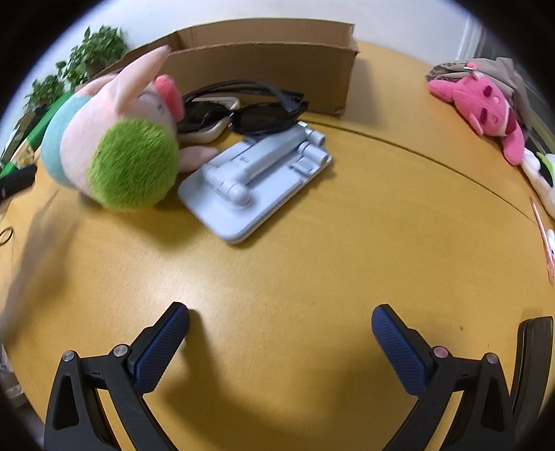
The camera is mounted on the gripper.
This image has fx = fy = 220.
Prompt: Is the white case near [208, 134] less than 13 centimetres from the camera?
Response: No.

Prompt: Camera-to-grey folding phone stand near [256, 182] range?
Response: 14.4 centimetres.

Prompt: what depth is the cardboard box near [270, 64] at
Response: 16.1 centimetres.

